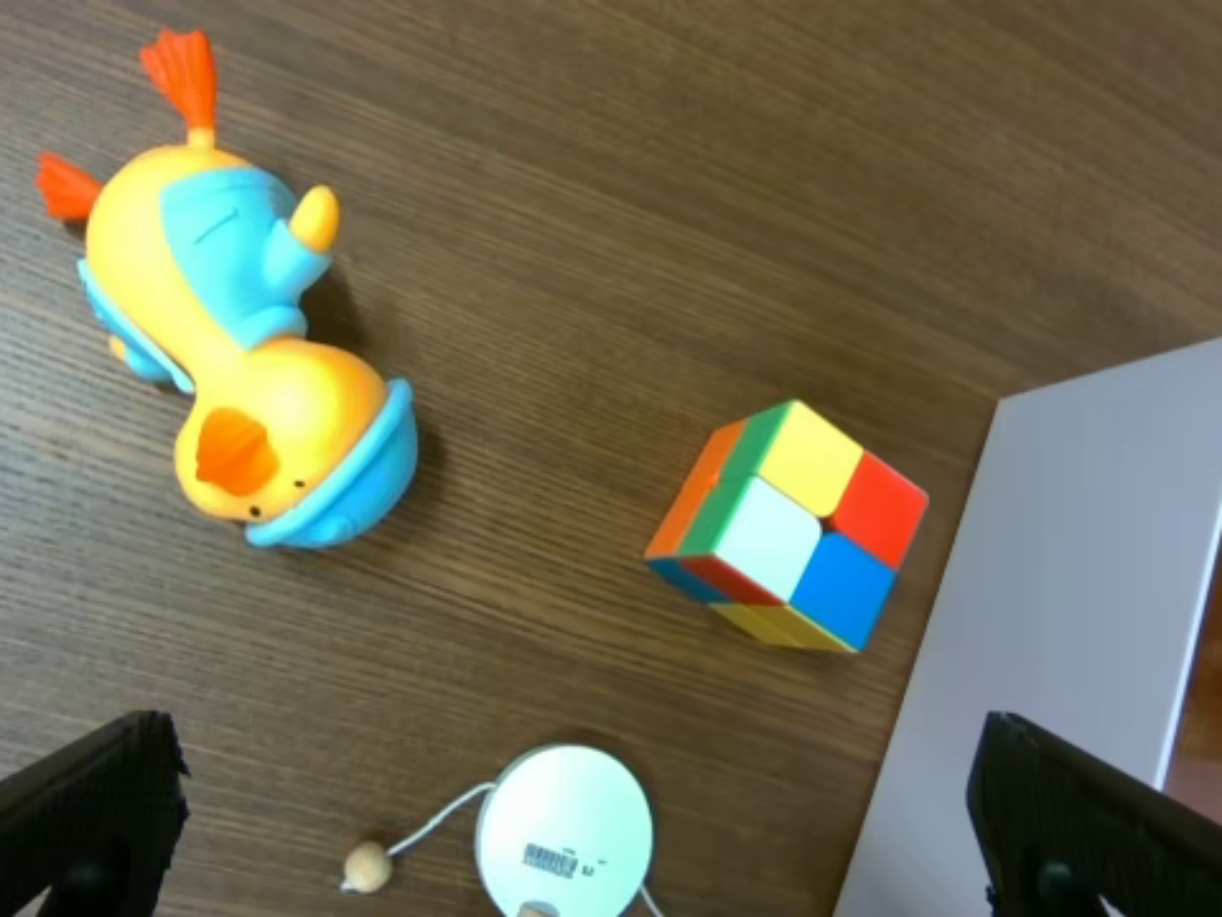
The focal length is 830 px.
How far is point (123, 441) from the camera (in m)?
0.219
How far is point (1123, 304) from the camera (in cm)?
33.1
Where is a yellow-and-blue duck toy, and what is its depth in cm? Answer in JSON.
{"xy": [299, 441], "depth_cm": 18.5}
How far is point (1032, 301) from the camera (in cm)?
31.8
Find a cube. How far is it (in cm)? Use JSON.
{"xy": [785, 536], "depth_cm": 21.5}
